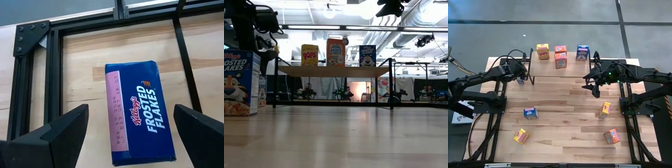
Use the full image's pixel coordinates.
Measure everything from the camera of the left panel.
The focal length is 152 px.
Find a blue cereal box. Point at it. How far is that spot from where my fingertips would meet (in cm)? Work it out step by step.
Where the fingertips would meet: at (133, 111), depth ~ 11.0 cm
Blue cereal box: at (139, 114), depth ~ 10.3 cm
Forward = object depth - fingertip depth = 10.3 - 11.0 = -0.7 cm
Right of the fingertips ~ 0.4 cm
Down from the fingertips ~ 0.1 cm
Distance = sqrt(forward**2 + right**2 + down**2) = sqrt((-0.7)**2 + 0.4**2 + 0.1**2) = 0.8 cm
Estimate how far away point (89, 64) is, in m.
0.253
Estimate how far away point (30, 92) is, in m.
0.242
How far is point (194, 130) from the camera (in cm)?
8.2
